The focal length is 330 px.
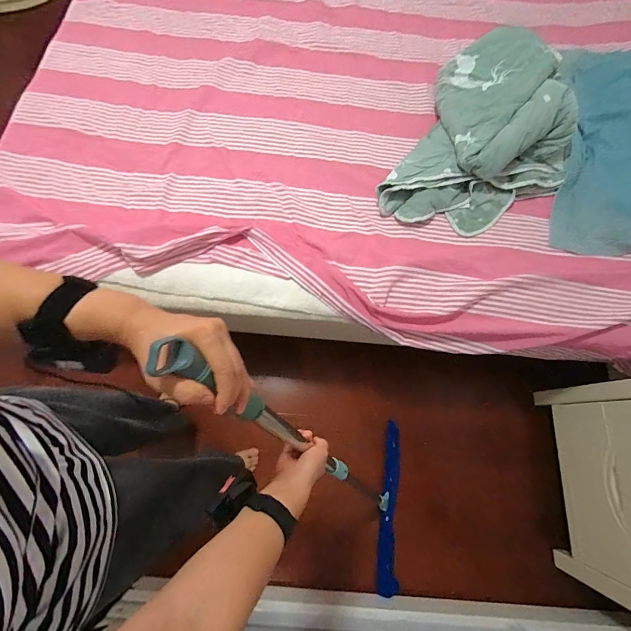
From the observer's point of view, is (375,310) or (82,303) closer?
(82,303)

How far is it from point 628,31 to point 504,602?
1.91 meters

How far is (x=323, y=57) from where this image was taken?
1.09 m

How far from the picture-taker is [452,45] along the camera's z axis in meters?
1.07

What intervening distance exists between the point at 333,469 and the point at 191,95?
112.8 cm

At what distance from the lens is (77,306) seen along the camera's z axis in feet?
0.95

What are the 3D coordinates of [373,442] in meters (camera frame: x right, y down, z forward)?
(0.211, 0.464, 1.223)

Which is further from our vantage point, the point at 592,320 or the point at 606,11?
the point at 606,11

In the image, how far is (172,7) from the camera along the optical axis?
3.854 ft

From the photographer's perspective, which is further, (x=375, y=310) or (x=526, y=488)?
(x=526, y=488)

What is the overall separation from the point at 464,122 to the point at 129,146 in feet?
3.06

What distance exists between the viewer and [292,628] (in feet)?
3.00

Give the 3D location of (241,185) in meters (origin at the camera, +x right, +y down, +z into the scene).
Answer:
(-0.205, -0.360, 0.926)

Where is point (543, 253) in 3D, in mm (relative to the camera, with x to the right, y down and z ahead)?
(600, -162, 877)

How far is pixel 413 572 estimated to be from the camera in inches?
44.63

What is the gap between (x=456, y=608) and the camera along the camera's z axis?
3.554ft

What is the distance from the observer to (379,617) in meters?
1.01

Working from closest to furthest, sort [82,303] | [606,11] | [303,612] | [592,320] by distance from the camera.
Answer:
[82,303], [592,320], [303,612], [606,11]

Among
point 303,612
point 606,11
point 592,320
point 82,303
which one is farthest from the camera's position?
point 606,11

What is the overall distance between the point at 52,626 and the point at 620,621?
1.58 meters

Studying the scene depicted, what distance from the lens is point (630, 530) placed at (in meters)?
0.92

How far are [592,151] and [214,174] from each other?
1.06 m

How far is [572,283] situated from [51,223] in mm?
1331
